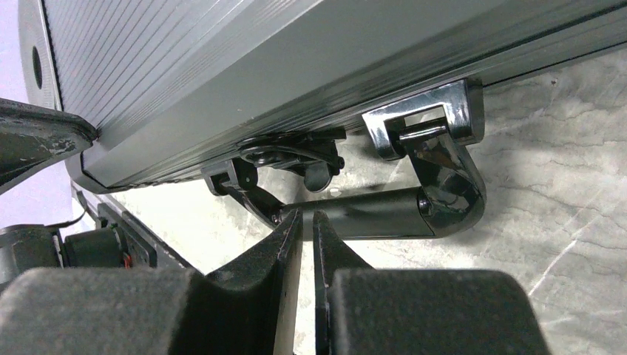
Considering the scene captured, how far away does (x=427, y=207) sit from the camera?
5.17 inches

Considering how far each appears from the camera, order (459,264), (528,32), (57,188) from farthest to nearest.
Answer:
(57,188) → (459,264) → (528,32)

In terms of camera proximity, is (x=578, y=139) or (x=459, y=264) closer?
(x=578, y=139)

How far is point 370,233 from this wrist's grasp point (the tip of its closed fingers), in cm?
3.3

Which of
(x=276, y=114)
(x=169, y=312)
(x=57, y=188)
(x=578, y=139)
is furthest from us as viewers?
(x=57, y=188)

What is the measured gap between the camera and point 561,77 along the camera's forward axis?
11.6 centimetres

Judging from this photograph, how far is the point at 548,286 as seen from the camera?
127mm

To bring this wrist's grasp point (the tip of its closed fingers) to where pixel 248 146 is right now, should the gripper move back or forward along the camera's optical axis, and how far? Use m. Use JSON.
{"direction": "back", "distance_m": 0.023}

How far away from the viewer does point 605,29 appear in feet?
0.229

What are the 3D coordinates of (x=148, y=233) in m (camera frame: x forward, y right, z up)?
(0.407, -0.217, -0.073)

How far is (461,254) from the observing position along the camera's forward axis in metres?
0.148

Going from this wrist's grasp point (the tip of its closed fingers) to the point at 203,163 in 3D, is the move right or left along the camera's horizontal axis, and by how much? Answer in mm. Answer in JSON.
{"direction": "left", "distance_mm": 55}

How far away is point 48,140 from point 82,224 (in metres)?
0.474

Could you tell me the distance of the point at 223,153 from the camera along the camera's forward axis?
0.148 m

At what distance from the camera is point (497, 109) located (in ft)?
0.428

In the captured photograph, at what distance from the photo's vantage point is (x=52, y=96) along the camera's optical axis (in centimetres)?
36.9

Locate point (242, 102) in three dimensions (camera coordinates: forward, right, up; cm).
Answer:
(8.8, -2.1, 2.0)

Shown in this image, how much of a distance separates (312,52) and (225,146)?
0.238 ft

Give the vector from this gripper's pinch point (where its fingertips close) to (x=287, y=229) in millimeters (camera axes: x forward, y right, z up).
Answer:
(-36, -5, 0)

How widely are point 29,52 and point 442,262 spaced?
57.1cm

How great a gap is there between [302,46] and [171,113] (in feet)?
0.193

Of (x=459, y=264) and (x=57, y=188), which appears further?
(x=57, y=188)

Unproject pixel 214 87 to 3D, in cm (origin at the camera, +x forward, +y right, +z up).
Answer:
(8.7, -2.9, 2.4)

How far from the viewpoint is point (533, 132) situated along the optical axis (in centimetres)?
12.4

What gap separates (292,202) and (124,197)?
1.133 ft

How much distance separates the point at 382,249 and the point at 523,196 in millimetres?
75

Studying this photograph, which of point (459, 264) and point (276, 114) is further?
point (459, 264)
